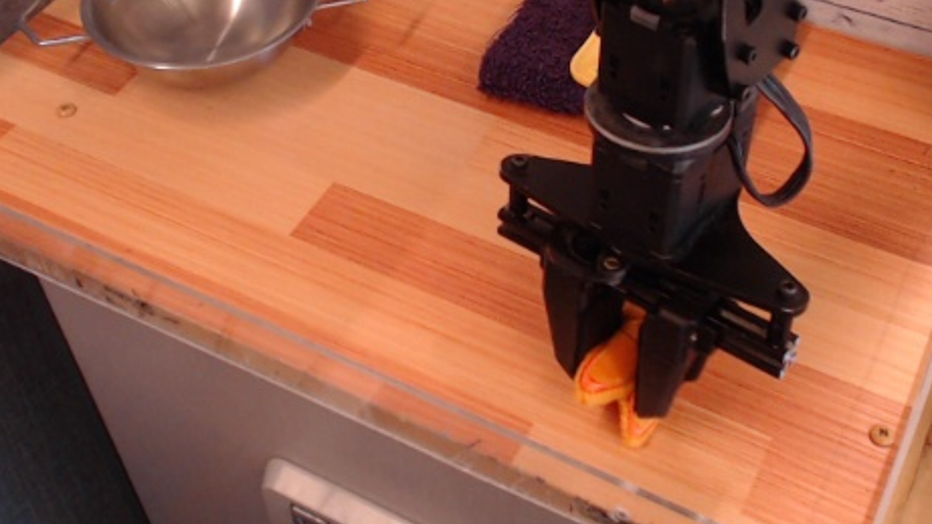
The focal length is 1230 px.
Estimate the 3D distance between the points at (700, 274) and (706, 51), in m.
0.071
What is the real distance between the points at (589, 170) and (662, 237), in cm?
4.5
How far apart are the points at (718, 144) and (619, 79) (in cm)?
3.2
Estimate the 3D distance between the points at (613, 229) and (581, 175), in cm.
3.0
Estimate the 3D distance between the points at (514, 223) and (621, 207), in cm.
5.4
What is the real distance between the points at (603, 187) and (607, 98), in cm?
3.1
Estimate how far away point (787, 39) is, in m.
0.329
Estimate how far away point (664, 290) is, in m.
0.368
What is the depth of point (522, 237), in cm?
39.5
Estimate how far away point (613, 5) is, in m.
0.313
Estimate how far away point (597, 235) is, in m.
0.362
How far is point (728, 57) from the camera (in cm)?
30.4
